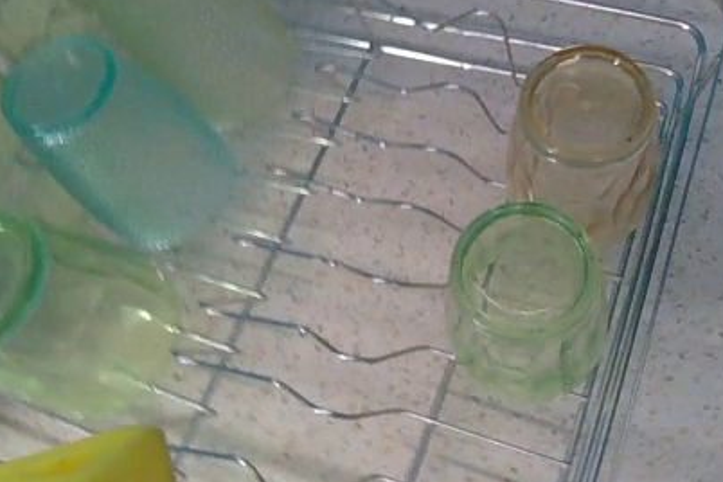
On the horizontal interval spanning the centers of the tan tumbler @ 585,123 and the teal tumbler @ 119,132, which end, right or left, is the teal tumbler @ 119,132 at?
left

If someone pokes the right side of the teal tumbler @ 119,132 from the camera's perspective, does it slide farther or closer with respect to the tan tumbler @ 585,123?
farther

